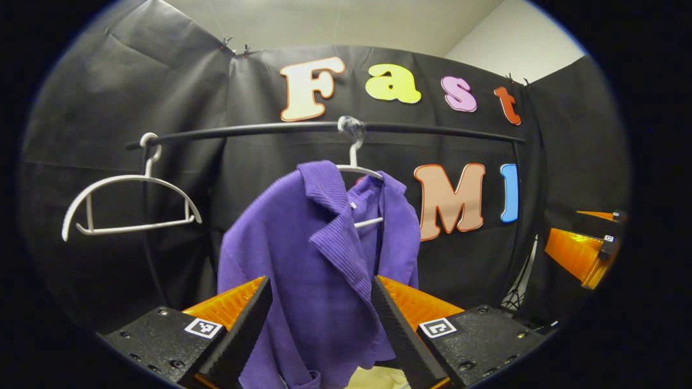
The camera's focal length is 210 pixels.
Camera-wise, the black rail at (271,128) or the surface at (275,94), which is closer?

black rail at (271,128)

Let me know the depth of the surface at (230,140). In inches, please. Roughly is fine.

25

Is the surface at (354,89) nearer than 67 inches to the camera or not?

yes

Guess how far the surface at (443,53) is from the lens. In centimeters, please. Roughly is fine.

148

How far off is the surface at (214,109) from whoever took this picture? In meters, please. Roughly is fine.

0.59

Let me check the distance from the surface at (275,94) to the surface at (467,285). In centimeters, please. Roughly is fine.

119

